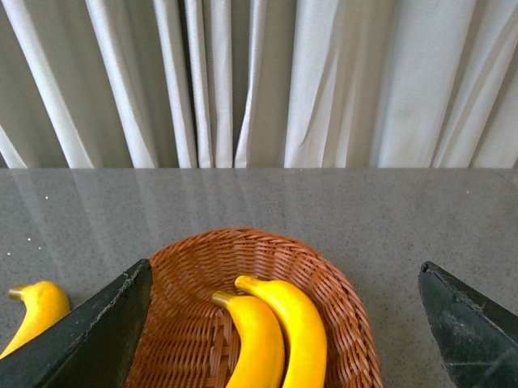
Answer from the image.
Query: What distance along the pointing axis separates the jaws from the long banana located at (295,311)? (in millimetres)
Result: roughly 125 millimetres
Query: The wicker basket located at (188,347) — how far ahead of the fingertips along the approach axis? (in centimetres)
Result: roughly 12.2 centimetres
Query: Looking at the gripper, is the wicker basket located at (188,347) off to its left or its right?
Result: left
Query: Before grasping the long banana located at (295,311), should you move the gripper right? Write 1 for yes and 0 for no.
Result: 1
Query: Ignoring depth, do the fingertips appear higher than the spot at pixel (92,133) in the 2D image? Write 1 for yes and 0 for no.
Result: 0
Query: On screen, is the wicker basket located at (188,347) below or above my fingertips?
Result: below
